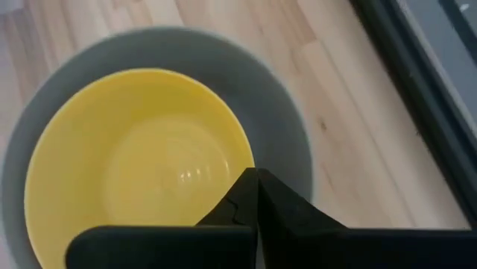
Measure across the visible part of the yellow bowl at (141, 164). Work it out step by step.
Real size ≈ 11.1 cm
Edges: (25, 192), (238, 121)
Size in the image = sqrt((238 - 25)^2 + (192 - 121)^2) = 225 px
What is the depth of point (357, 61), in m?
0.188
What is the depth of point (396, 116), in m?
0.182
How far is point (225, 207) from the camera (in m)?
0.068
